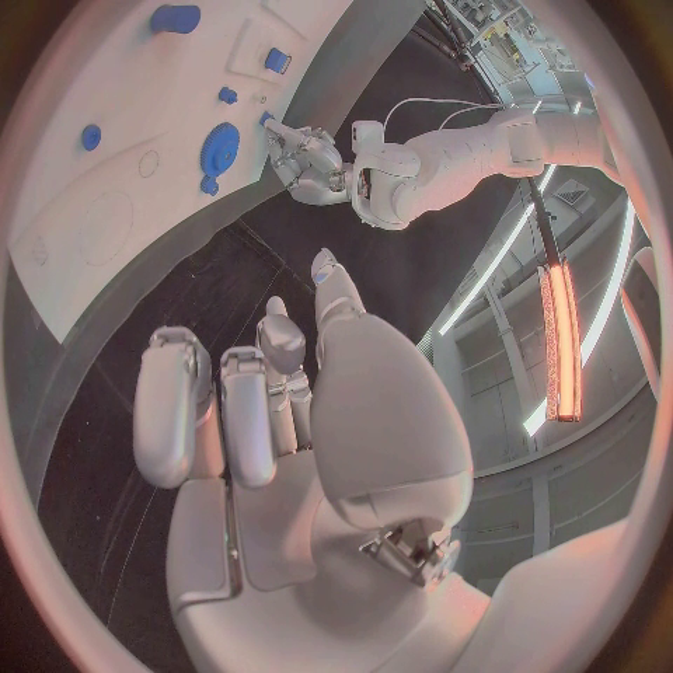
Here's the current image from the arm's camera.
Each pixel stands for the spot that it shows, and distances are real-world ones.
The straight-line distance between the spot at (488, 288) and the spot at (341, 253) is 2.52 m.
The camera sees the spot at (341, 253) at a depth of 1.06 m.
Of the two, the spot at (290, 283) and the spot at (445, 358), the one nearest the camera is the spot at (290, 283).
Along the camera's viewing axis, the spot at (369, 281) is 1.15 m out.
